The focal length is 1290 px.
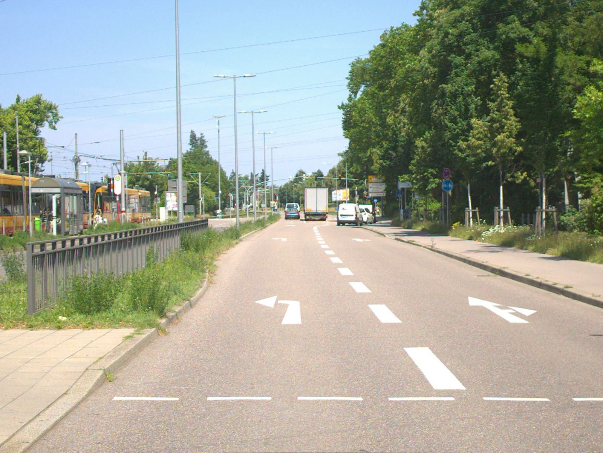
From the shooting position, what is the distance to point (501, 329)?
1571 cm

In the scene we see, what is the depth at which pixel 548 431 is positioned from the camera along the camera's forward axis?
8.65m

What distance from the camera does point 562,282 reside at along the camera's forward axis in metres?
23.6

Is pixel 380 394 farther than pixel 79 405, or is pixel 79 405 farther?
pixel 380 394

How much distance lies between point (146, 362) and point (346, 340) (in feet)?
9.39

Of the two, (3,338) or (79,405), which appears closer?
(79,405)

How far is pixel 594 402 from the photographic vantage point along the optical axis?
9.99 meters

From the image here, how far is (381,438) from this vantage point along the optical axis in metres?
8.35

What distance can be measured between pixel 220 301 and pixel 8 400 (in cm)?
1054

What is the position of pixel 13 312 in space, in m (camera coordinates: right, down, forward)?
(-3.46, 1.03, 15.55)

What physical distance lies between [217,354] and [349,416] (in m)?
4.02

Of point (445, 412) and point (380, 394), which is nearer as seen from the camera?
point (445, 412)

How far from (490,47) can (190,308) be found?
4375 cm

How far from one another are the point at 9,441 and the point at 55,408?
4.01ft

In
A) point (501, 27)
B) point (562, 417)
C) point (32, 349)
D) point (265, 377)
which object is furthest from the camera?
point (501, 27)

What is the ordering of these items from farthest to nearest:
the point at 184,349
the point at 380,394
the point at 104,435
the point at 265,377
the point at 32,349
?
the point at 184,349, the point at 32,349, the point at 265,377, the point at 380,394, the point at 104,435

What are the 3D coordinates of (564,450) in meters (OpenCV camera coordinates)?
(1.64, 1.39, 8.07)

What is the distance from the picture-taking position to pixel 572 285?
22.6m

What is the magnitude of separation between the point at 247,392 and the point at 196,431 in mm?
1895

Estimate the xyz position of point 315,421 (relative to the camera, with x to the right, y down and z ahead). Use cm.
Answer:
(10, 135, 902)

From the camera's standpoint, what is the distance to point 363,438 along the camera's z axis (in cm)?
837

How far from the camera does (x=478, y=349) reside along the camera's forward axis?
13516mm

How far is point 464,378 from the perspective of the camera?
1129cm
